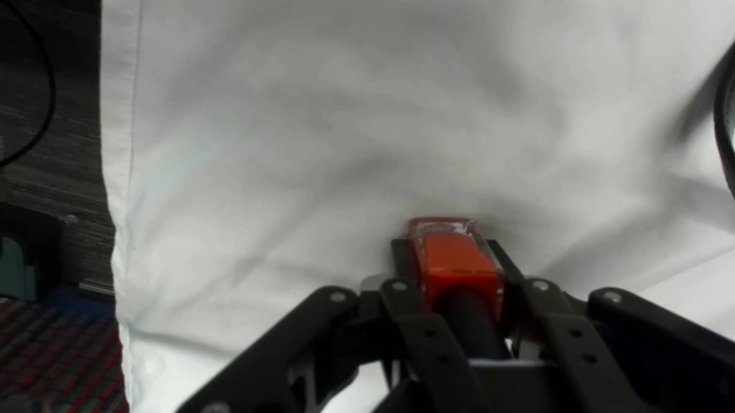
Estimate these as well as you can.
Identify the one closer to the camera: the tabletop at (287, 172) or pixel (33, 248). the tabletop at (287, 172)
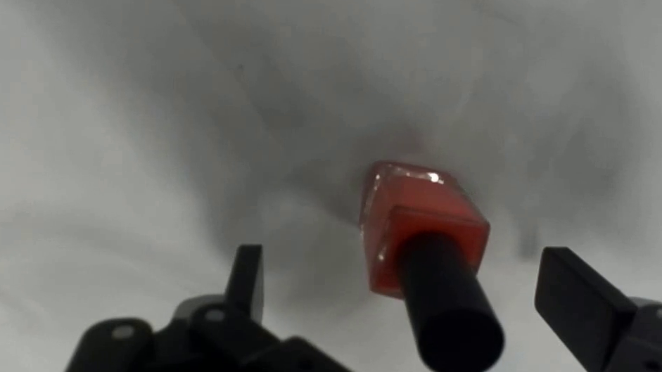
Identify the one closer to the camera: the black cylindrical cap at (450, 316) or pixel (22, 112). the black cylindrical cap at (450, 316)
